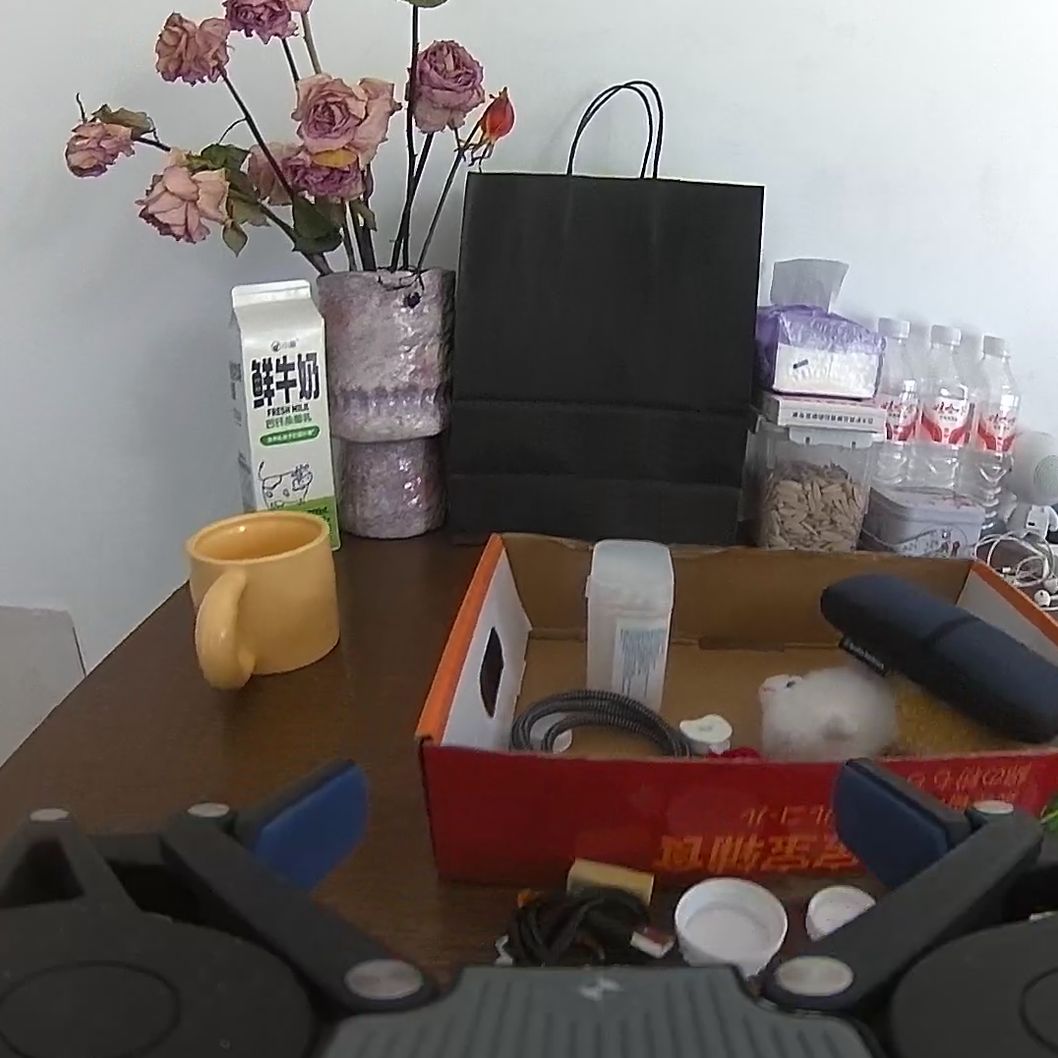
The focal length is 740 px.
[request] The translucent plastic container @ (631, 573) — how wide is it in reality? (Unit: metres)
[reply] Around 0.041 m
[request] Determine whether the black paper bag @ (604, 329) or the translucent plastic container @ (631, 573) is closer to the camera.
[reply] The translucent plastic container
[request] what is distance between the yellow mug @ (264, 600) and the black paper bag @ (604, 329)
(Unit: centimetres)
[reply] Around 35.6 cm
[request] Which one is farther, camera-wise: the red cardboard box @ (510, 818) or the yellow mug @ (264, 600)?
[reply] The yellow mug
